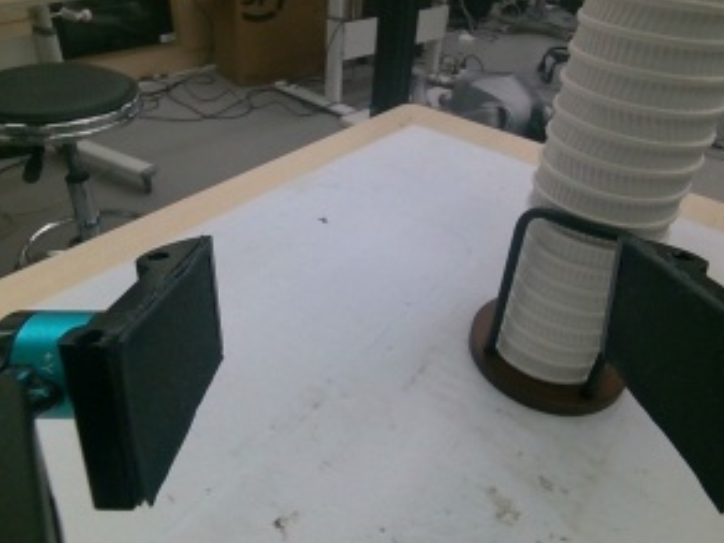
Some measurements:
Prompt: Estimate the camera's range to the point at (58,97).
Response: About 1.006 meters.

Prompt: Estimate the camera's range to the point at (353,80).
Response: About 2.693 meters.

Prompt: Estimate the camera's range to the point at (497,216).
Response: About 0.525 meters.

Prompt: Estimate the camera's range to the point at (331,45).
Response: About 2.269 meters.

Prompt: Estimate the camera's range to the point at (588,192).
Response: About 0.266 meters.

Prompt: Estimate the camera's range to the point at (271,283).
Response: About 0.420 meters.

